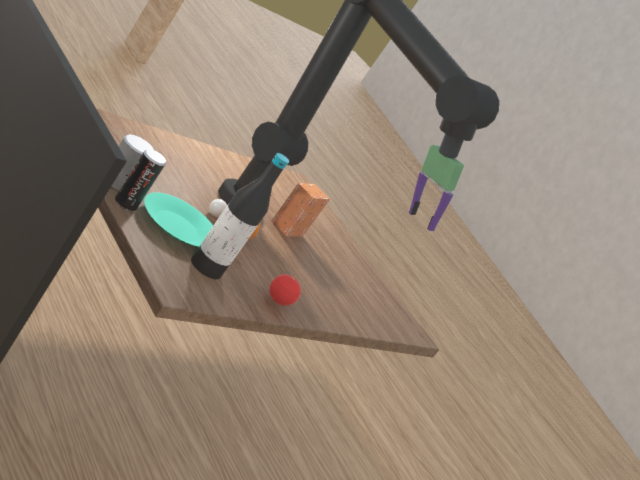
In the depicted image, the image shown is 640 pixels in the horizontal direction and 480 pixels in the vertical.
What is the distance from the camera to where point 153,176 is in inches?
78.23

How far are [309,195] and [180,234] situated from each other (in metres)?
0.430

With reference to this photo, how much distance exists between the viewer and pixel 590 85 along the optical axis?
5.564 meters

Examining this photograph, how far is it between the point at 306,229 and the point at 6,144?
90.9 centimetres

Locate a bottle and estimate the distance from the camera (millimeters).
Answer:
(237, 222), 1943 millimeters

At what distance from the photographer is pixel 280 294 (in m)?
2.058

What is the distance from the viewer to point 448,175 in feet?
6.607

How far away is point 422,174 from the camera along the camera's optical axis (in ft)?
6.845

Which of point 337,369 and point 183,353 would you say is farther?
point 337,369

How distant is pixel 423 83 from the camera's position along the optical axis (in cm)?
686.2

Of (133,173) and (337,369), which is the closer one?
(133,173)

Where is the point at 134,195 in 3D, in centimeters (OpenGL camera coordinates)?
(-39.2, 9.4, -199.9)

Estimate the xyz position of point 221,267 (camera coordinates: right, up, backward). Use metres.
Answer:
(-0.208, -0.058, -1.994)

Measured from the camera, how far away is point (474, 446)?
3.614 meters

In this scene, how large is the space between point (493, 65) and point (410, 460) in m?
3.719

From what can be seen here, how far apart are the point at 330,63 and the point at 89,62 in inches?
97.47

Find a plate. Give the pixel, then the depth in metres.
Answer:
[178, 218], 2.127 metres

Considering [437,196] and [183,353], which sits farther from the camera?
[437,196]

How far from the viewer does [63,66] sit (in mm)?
1667
